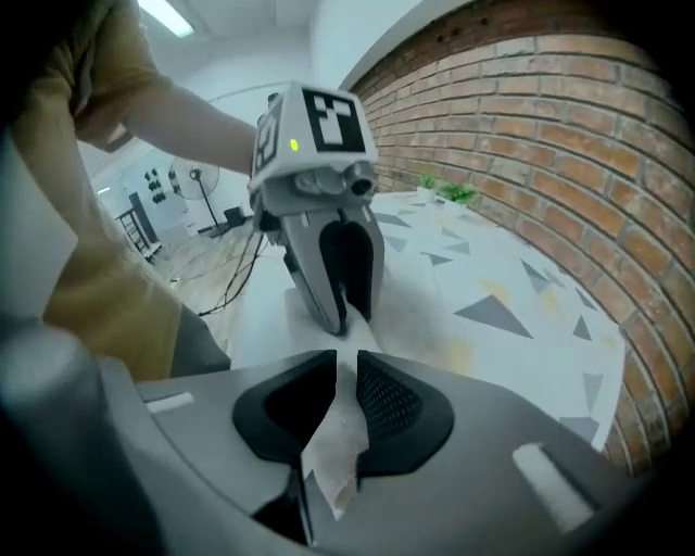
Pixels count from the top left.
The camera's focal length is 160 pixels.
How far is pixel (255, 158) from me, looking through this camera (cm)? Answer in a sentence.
Along the camera's viewing axis, pixel (255, 158) is 10.4 cm out.
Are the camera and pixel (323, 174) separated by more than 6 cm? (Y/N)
Y
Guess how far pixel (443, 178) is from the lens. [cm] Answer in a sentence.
Pixel (443, 178) sits 49.6 cm from the camera.
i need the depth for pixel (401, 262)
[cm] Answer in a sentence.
In camera coordinates, pixel (401, 262) has a depth of 24.8 cm.
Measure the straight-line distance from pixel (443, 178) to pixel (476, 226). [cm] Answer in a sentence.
Measured in 3D, the distance from pixel (443, 178) to pixel (476, 226) is 26.5 cm.
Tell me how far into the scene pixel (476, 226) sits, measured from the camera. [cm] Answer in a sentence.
The distance between the lens and pixel (476, 226) is 34.8 cm.
